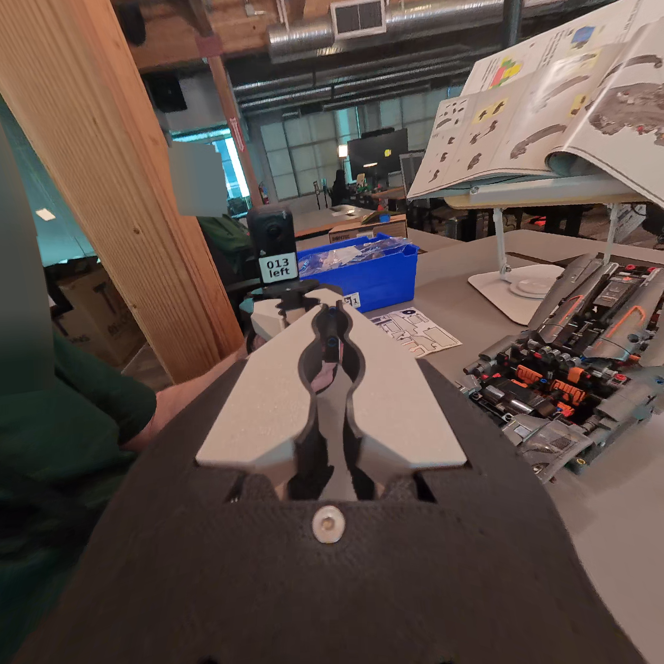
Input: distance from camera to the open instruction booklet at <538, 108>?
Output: ~16 inches
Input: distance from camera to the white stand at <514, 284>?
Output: ~20 inches
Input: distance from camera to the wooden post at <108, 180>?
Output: ~21 inches
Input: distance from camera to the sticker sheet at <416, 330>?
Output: ~18 inches
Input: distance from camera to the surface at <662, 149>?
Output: ~12 inches
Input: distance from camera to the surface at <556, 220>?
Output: ~89 inches
